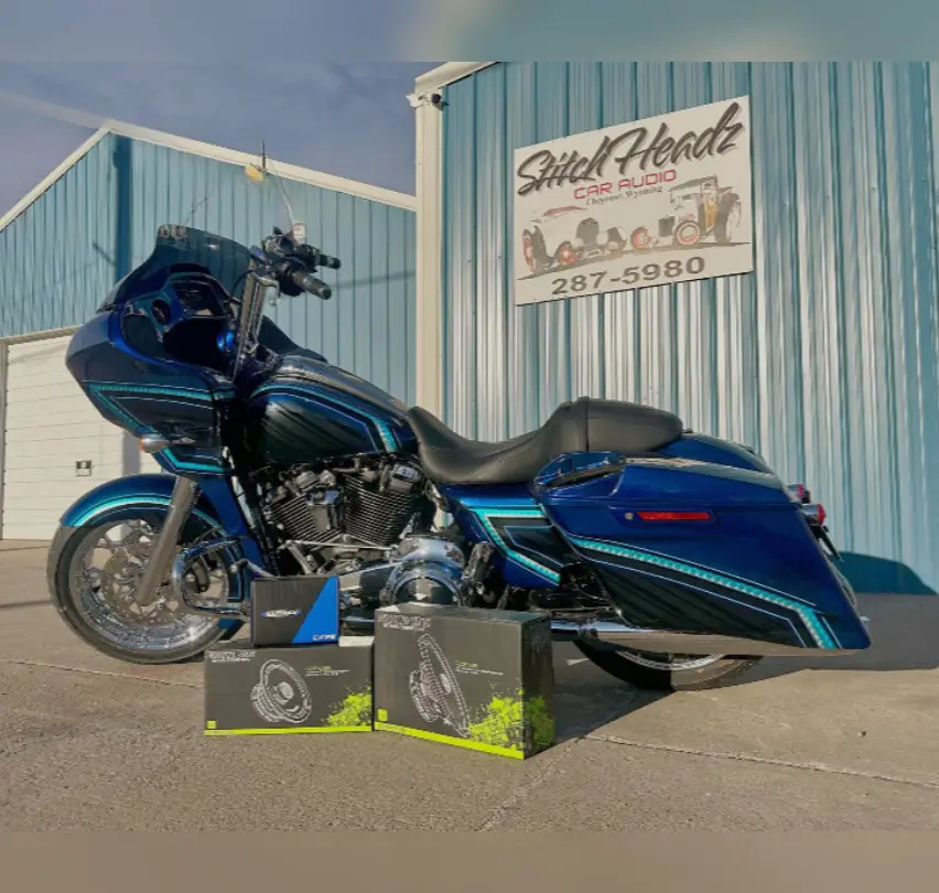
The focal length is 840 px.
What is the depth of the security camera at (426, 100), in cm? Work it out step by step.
Edge pixels: (408, 100), (444, 100)
True span ≈ 30.3 cm
Span in pixels = 444 − 408 = 36 px
Depth = focal length × true span ÷ span in pixels = 840 × 30.3 ÷ 36 = 707.0 cm
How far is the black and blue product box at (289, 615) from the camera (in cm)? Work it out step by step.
Edge pixels: (250, 611), (339, 611)
True span ≈ 30.5 cm
Span in pixels = 339 − 250 = 89 px
Depth = focal length × true span ÷ span in pixels = 840 × 30.5 ÷ 89 = 287.9 cm
